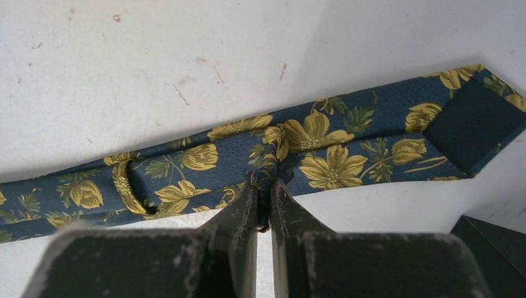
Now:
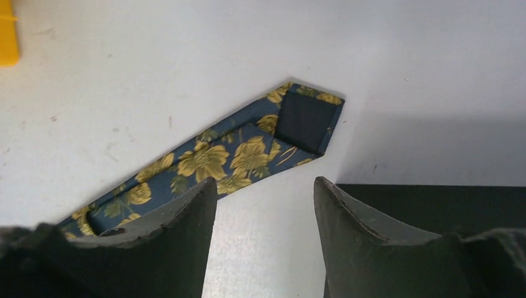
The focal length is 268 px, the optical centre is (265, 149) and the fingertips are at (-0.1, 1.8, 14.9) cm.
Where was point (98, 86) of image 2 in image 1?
out of view
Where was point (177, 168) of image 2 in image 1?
[264, 134]
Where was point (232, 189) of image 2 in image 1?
[333, 186]
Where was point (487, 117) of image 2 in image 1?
out of view
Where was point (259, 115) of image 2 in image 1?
[417, 99]
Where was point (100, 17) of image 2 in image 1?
out of view
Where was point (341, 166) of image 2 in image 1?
[480, 197]
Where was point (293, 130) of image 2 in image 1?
[453, 133]
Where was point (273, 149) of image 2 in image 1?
[413, 152]
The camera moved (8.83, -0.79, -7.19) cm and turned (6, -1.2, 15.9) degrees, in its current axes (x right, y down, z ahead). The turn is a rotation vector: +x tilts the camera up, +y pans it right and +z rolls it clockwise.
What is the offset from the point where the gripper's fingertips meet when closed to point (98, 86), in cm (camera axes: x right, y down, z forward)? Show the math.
Match in image 1: out of view, so can't triangulate
Depth by eye ~ 22.9 cm
Right of the camera = (x - centre x) * depth / focal length = (98 - 265) * 22.9 / 268 = -14.3 cm
Down from the camera = (y - centre y) * depth / focal length = (86 - 149) * 22.9 / 268 = -5.4 cm
Offset = (right, down, depth) - fingertips = (-14.3, -5.4, 22.9) - (-0.1, 1.8, 14.9) = (-14.2, -7.2, 8.0) cm
Is that point where the fingertips would close? no
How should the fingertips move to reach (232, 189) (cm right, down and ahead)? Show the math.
Match in image 1: (333, 186)
Lens distortion: small
With the camera's turn undone = (333, 186) rotated by (-6, 1.2, -15.9) degrees = (352, 194)
Shift in x = 352 - 232 = 120 px
Pixels from centre = 352 - 265 = 87 px
Depth = (focal length * move right - pixels from centre * move ahead) / shift = (268 * 8.83 - 87 * (-7.19)) / 120 = (2366.44 - (-625.53)) / 120 = 2991.97 / 120 = 24.9 cm
Right of the camera = (x - centre x) * depth / focal length = (232 - 265) * 24.9 / 268 = -3.1 cm
Down from the camera = (y - centre y) * depth / focal length = (189 - 149) * 24.9 / 268 = 3.7 cm
Offset = (right, down, depth) - fingertips = (-3.1, 3.7, 24.9) - (-0.1, 1.8, 14.9) = (-3.0, 1.9, 10.0) cm
Is that point where the fingertips would close? no
